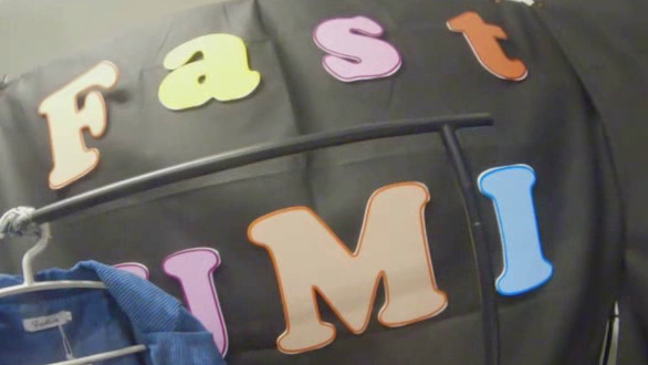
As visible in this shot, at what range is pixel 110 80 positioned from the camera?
740 mm

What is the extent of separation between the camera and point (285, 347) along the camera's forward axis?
614mm

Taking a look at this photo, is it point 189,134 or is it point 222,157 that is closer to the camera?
point 222,157

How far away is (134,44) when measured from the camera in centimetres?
78.6

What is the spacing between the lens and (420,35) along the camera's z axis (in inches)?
32.68

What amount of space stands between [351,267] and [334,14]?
0.710 metres

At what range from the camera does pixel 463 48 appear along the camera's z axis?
2.724ft

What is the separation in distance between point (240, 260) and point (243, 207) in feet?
0.383

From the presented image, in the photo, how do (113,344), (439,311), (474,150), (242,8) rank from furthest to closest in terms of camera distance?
(242,8) > (474,150) > (439,311) > (113,344)

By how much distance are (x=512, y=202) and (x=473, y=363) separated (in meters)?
0.390

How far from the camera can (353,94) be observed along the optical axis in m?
0.758

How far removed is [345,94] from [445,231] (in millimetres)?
380

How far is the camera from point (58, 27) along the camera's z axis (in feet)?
2.714

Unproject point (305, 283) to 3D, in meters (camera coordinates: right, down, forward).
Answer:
(-0.031, 0.213, 0.635)

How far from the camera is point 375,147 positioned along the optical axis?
71.5 centimetres

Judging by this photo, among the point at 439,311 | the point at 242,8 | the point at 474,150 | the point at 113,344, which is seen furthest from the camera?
the point at 242,8

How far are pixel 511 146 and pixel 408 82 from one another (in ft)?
0.920

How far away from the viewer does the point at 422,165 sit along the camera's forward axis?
705 millimetres

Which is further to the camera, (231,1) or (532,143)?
(231,1)

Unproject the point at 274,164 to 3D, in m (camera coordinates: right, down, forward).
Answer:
(-0.094, -0.042, 0.691)

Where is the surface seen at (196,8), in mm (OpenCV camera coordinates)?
(-304, -576, 831)

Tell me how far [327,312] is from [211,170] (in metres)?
0.442
